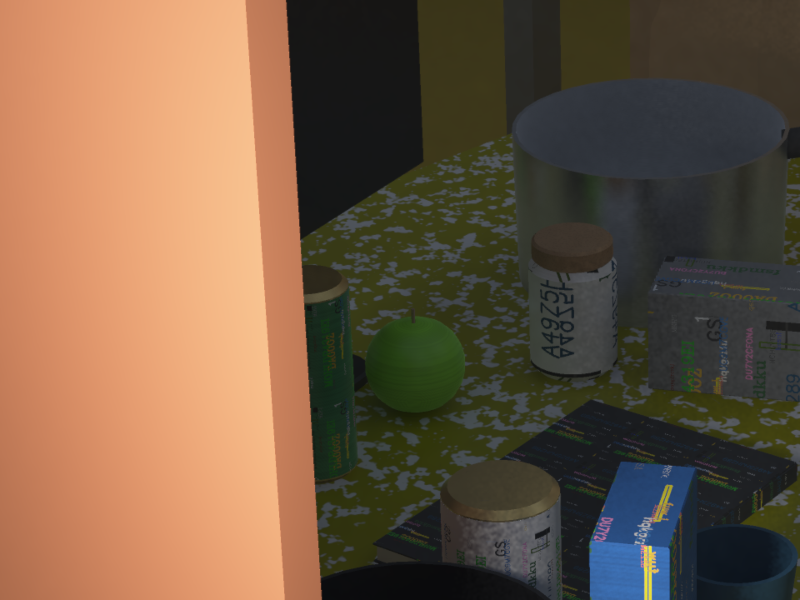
Estimate the distance from the camera to the jar at (x=572, y=302). A rough figure will do.
=> Approximately 1.9m.
Looking at this photo, what's the depth of pixel (x=626, y=12)? A rough figure will do.
=> Close to 4.5m.
Does pixel (x=437, y=503) fall at a range of less than 0.8m from the camera?
=> No
Compute the depth of pixel (x=464, y=291) in camera coordinates. A rough figure will do.
=> 2.1m or so.
Is the gap between the camera and pixel (x=666, y=367) smaller than 3m?
=> Yes
Range to the pot at (x=655, y=147)? A rough figure will do.
=> Depth: 2.2m.
distance from camera to pixel (x=327, y=132)? A rough figure will do.
=> The depth is 2.0m.
